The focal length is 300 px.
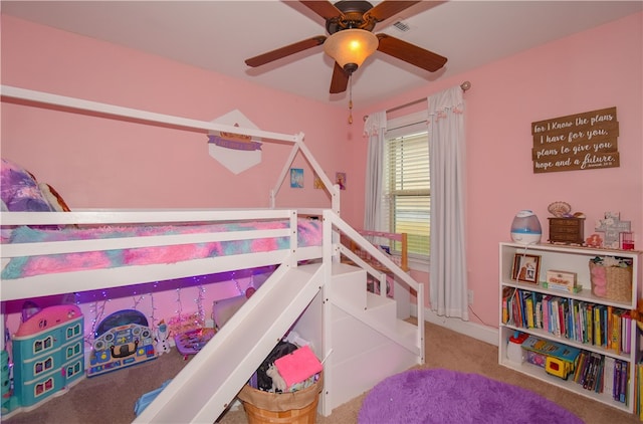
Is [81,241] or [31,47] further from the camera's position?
[31,47]

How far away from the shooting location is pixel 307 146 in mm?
3822

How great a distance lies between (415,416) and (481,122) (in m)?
2.61

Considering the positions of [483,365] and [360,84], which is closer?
[483,365]

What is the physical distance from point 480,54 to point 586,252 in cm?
187

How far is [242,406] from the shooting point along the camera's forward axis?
6.54ft

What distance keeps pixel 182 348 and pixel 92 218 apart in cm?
174

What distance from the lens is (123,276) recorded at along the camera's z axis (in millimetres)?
1352

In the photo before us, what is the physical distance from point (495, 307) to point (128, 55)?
409 centimetres

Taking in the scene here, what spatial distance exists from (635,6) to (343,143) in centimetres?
289

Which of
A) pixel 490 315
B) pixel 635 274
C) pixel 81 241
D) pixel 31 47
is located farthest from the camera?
pixel 490 315

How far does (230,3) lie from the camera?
2059 mm

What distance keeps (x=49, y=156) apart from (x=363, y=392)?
2975 mm

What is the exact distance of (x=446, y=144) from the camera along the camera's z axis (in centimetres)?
311

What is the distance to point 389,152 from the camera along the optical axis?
3.89m

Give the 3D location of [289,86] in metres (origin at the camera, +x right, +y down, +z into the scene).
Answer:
(-0.36, -1.44, 3.45)

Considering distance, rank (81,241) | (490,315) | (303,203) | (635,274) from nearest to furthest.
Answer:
(81,241) → (635,274) → (490,315) → (303,203)

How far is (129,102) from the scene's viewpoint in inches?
105

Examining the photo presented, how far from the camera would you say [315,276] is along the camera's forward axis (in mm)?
1854

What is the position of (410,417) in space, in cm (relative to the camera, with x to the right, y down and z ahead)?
(54, 125, 183)

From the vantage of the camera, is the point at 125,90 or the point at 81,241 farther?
the point at 125,90

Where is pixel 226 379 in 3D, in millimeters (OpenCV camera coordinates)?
(-471, 830, 1492)

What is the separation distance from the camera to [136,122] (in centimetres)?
269
